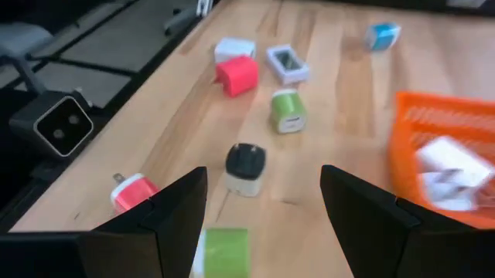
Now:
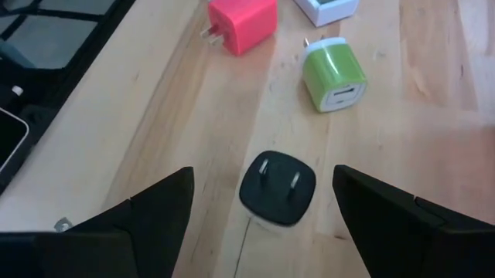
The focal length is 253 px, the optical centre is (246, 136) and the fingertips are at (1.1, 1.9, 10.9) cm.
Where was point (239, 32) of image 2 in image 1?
[233, 83]
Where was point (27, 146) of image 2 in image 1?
[88, 139]
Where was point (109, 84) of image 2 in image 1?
[143, 110]
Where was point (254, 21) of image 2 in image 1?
[243, 77]
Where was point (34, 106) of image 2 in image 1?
[94, 116]
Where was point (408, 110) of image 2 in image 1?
[335, 137]
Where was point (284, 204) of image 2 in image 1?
[248, 166]
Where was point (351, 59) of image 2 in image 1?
[300, 101]
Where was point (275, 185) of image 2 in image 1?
[244, 156]
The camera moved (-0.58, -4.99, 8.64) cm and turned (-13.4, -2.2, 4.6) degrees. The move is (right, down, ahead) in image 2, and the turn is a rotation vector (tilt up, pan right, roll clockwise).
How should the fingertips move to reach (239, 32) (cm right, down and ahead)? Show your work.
Same point in image 1: (233, 83)
Lens distortion: small, but the point shifts too little to triangulate reliably
Estimated depth ≈ 17.1 cm
Right of the camera = (x - centre x) * depth / focal length = (239 - 246) * 17.1 / 253 = -0.5 cm
Down from the camera = (y - centre y) * depth / focal length = (32 - 136) * 17.1 / 253 = -7.0 cm
Offset = (right, down, depth) - fingertips = (-0.5, -7.0, 17.1) - (1.1, 1.9, 10.9) = (-1.6, -8.9, 6.2) cm
Between the fingers? no
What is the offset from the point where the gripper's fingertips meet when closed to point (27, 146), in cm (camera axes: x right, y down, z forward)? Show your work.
Same point in image 1: (88, 139)
Lens distortion: small
With the camera's turn undone = (88, 139) rotated by (13.4, 2.2, -4.6) degrees = (97, 92)
Parallax in x = 97 - 27 = 70 px
Pixels from centre = 97 - 246 = -149 px
Depth = (focal length * move right - pixels from centre * move ahead) / parallax = (253 * (-0.58) - (-149) * 8.64) / 70 = (-146.74 - (-1287.36)) / 70 = 1140.62 / 70 = 16.3 cm
Right of the camera ≈ -14.3 cm
Down from the camera ≈ 0.7 cm
Offset = (right, down, depth) - fingertips = (-14.3, 0.7, 16.3) - (1.1, 1.9, 10.9) = (-15.4, -1.2, 5.4) cm
Between the fingers? no
